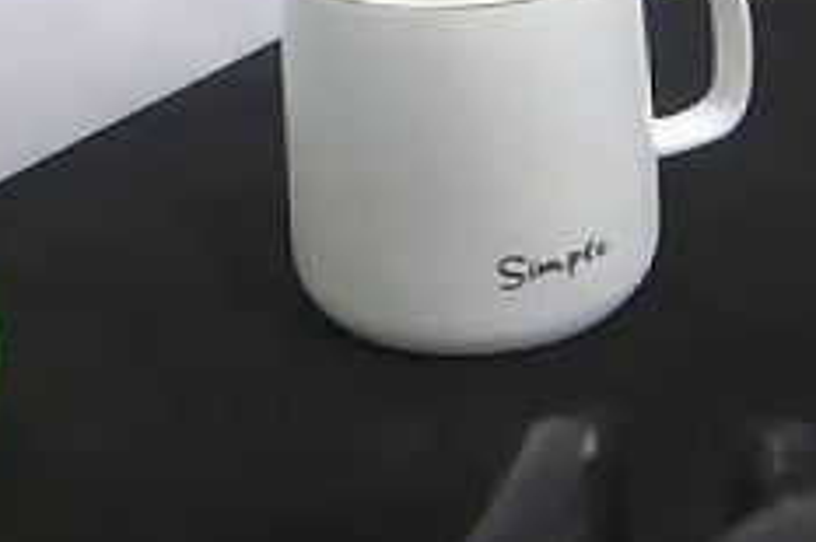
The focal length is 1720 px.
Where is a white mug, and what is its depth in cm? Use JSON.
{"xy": [478, 127], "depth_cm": 38.5}
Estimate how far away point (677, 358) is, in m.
0.399
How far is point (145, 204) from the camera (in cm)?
47.5
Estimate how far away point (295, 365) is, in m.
0.401
